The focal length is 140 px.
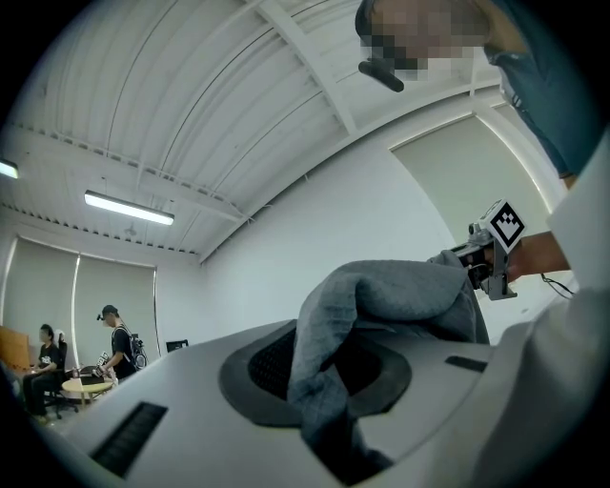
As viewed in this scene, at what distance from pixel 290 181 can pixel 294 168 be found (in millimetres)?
168

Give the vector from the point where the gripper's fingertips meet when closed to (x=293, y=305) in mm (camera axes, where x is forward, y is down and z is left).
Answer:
(1409, 614, 154)

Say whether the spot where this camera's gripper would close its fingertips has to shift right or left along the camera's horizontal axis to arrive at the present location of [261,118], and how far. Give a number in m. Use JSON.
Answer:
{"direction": "left", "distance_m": 0.431}

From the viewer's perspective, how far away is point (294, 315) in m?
1.480

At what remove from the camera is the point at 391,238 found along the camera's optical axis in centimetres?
108.2

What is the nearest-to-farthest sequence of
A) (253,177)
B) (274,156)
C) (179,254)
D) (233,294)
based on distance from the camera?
(274,156), (253,177), (233,294), (179,254)

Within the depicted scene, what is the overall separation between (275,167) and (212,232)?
1.735 metres

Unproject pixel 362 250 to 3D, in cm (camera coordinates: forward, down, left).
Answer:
(121.0, 4.3, -49.2)

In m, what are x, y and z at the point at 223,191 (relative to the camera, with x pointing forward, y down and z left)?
(1.705, -0.726, 1.106)

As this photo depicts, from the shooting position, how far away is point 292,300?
1.539 metres

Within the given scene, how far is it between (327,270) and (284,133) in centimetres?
147.7

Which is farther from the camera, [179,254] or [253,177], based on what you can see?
[179,254]

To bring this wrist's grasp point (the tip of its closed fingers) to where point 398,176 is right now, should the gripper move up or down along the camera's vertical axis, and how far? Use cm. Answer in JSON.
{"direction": "up", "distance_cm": 68.0}

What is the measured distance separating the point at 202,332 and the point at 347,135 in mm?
3939

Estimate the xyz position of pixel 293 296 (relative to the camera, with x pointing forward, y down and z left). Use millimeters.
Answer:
(1540, 574, 146)

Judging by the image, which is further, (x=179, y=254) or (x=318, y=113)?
(x=179, y=254)

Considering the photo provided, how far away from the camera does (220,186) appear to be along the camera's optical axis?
63.97 inches

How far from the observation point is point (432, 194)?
3.376 ft

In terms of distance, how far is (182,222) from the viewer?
6.297 ft

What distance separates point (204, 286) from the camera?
2.776m

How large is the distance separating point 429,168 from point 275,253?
195.5 cm

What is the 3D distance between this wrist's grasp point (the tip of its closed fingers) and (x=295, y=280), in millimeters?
1489

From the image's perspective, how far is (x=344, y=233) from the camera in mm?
1332

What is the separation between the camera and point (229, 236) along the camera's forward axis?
2.525m

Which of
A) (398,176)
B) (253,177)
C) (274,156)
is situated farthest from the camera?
(253,177)

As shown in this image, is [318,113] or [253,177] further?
[253,177]

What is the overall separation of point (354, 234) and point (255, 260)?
138.7cm
